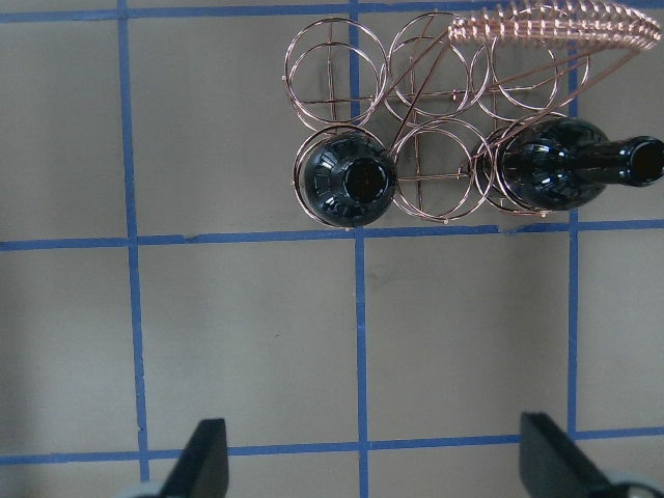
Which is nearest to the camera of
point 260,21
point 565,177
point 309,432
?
point 565,177

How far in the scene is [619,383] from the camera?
0.544 m

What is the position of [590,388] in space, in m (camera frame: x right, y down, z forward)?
(0.287, 0.162, 0.544)

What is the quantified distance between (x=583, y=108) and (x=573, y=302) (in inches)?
8.42

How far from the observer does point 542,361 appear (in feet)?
1.770

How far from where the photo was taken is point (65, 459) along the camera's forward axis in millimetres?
531

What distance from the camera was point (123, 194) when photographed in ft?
1.681

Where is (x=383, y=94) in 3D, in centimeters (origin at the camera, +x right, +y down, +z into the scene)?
(4.5, -15.1, 47.8)

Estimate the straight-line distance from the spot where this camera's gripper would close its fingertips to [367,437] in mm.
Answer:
411

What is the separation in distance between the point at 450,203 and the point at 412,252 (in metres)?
0.068

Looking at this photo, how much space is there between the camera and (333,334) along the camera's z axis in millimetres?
530

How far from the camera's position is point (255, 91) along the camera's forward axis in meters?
0.509

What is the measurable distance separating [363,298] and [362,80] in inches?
9.26

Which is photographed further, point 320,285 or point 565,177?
point 320,285

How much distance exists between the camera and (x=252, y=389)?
1.744ft

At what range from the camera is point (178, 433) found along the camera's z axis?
1.747 ft

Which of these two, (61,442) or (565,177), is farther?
(61,442)

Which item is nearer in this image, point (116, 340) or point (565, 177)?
point (565, 177)

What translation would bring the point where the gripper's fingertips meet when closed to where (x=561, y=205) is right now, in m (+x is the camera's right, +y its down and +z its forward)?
(0.160, -0.091, 0.206)

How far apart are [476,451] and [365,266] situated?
0.248 metres

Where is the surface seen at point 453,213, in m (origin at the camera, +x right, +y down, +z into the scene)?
(0.127, -0.036, 0.524)

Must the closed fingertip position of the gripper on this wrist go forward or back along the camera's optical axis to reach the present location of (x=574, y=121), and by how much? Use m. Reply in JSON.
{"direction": "forward", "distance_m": 0.200}

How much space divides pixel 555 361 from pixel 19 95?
0.650 meters

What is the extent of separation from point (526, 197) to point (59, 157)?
466 mm

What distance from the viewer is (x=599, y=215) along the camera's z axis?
530mm

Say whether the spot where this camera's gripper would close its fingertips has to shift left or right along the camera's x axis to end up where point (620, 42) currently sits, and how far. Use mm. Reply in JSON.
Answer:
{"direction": "right", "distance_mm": 107}

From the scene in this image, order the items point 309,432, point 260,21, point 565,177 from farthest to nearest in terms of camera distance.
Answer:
point 309,432
point 260,21
point 565,177
